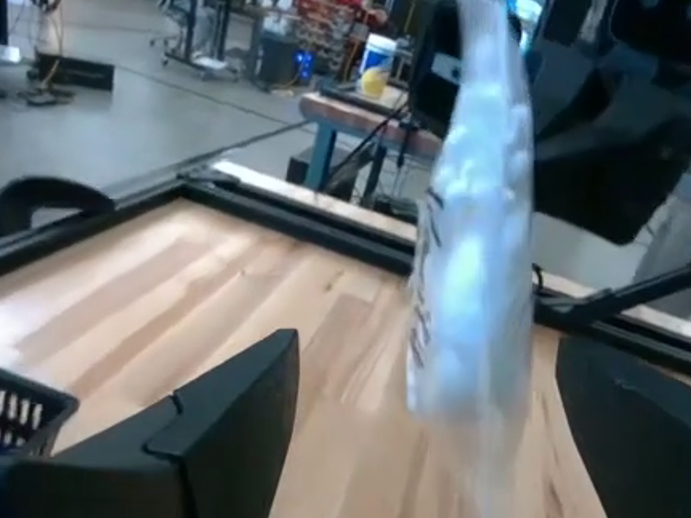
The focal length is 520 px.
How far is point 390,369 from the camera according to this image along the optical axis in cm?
44.9

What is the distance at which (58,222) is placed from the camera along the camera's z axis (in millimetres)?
506

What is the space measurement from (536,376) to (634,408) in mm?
452

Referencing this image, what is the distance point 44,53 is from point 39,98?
446 millimetres

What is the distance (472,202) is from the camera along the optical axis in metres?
0.10

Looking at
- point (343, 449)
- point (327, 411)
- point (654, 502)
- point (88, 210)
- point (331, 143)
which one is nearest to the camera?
point (654, 502)

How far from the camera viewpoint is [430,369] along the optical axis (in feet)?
0.37

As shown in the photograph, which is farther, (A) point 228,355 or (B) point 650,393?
(A) point 228,355

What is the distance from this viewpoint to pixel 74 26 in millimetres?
4897

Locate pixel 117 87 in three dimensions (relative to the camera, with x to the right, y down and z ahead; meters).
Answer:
(-1.881, -1.420, 4.470)

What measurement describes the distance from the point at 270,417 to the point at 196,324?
0.37 m

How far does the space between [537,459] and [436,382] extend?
0.33m

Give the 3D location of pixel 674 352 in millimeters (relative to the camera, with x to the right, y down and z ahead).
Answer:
(383, 108, 574)

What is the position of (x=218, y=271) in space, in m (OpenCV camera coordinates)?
(-0.126, 0.013, 0.529)

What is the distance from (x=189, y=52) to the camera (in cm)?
524.9

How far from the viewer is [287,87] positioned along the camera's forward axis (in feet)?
16.61

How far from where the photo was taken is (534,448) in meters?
0.40

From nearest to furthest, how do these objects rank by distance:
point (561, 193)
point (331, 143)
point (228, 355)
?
point (561, 193) → point (228, 355) → point (331, 143)

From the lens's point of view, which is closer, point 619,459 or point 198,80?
point 619,459

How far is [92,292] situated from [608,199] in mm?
405

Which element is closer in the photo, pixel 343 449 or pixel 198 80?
pixel 343 449

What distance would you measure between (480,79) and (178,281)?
17.23 inches

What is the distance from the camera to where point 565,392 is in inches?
3.85
